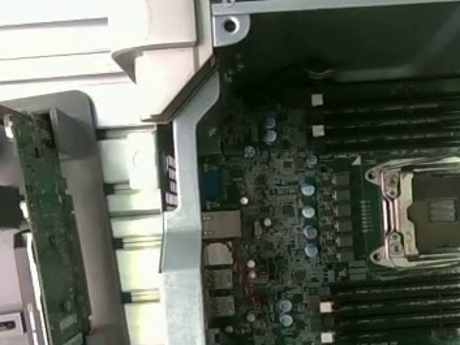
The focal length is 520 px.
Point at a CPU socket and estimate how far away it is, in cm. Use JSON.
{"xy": [445, 220], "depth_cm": 35.0}
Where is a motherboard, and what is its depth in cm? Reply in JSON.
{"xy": [424, 246], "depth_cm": 35.0}
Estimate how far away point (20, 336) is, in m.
0.358
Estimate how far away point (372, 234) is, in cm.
35.1
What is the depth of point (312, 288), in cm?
35.2
